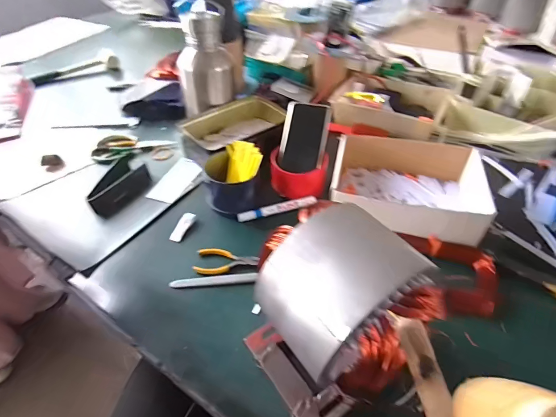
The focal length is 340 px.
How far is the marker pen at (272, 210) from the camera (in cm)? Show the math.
Edges: (237, 219), (316, 199)
Real span across the line of sight ≈ 14.8 cm
Span in the image = √((316 − 237)² + (219 − 199)²) = 81 px
Depth = focal length × real span / span in the image = 340 × 14.8 / 81 = 62.1 cm
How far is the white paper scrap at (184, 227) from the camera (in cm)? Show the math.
Edges: (192, 213), (172, 241)
Real span across the line of sight ≈ 6.0 cm
Span in the image = √((192 − 172)² + (241 − 213)²) = 34 px
Depth = focal length × real span / span in the image = 340 × 6.0 / 34 = 60.0 cm
